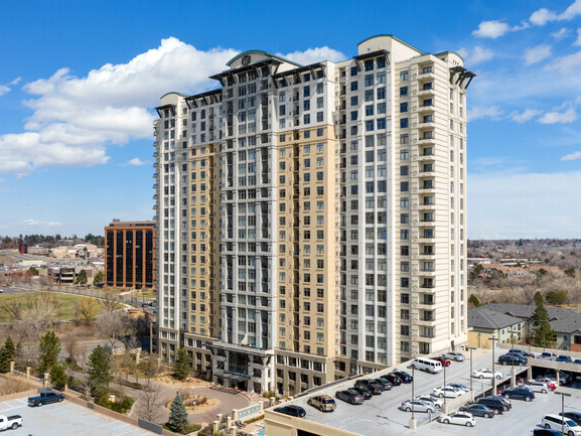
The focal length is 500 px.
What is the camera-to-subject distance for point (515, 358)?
71203 millimetres

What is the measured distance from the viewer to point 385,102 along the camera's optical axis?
74.7m

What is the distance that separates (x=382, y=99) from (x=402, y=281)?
2724 centimetres

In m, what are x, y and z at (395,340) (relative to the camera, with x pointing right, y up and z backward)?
(15.25, -17.85, -72.87)

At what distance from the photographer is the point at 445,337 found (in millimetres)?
73887

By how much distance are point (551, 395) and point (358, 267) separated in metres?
30.0

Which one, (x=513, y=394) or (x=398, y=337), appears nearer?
(x=513, y=394)

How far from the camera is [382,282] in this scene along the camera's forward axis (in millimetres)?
74325

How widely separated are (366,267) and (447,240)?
41.9ft

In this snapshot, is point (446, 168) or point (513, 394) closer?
point (513, 394)

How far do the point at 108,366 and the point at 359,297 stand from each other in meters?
39.8

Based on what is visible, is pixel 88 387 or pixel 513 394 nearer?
pixel 513 394

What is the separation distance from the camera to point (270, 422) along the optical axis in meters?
53.8

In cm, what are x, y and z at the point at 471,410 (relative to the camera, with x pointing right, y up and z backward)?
(1912, -2026, -5272)

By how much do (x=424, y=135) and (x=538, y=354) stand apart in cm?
3845

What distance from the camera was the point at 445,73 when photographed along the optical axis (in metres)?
74.6

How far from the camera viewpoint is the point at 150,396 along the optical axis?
75.7 m

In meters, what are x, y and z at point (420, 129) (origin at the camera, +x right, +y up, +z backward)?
(18.68, 12.73, -71.94)

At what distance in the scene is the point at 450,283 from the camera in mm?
75993

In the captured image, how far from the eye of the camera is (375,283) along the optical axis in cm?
7478

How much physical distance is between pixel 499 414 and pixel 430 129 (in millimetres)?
38459
